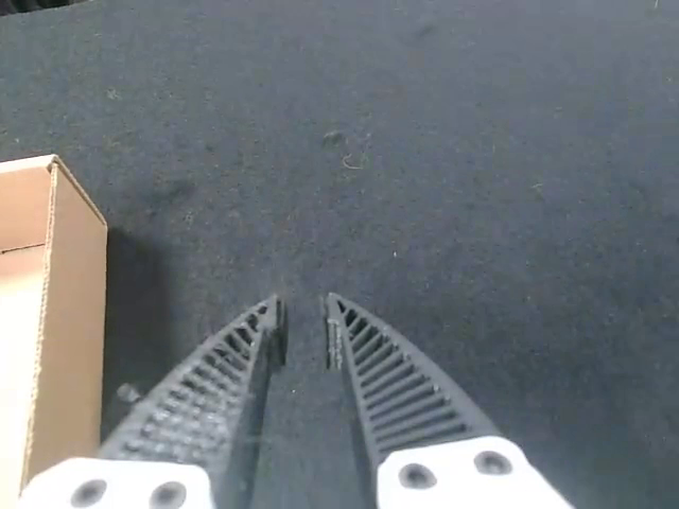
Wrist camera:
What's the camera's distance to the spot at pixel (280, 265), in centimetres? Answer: roughly 22.6 centimetres
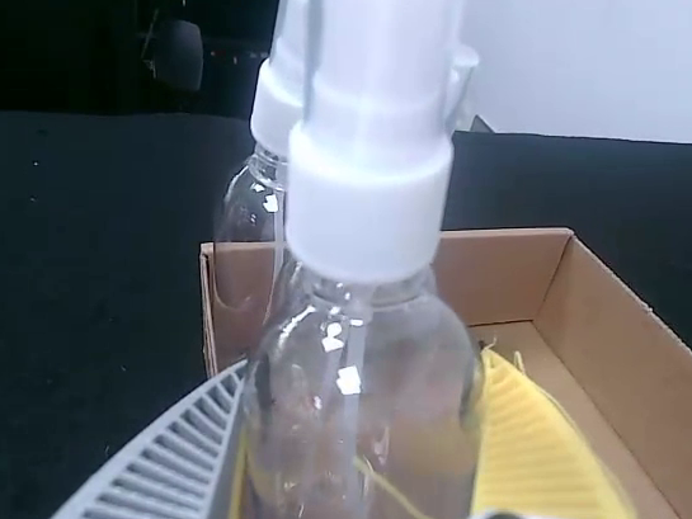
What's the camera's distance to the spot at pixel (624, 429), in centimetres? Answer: roughly 23.3 centimetres
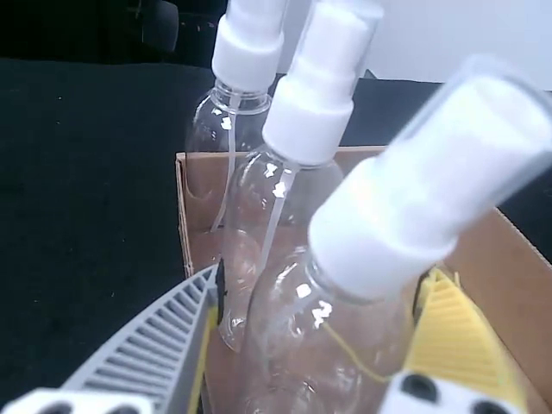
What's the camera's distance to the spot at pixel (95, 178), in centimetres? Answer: roughly 25.3 centimetres
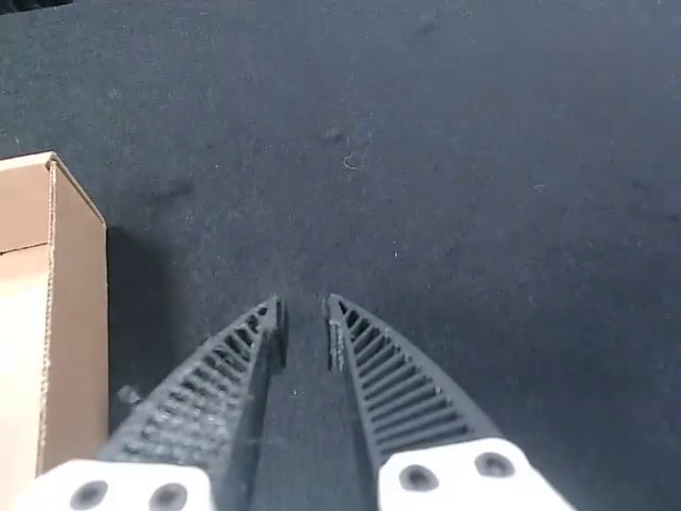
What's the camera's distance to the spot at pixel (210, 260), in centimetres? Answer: roughly 23.1 centimetres
